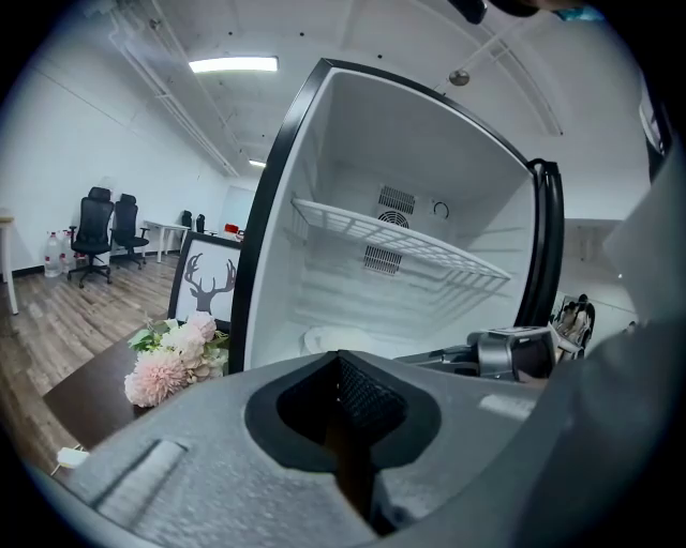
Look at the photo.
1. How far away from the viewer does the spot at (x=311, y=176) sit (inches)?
8.2 inches
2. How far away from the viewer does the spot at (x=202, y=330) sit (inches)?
6.3 inches
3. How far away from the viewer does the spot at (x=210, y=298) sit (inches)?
11.0 inches
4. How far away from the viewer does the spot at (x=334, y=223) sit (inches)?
8.9 inches
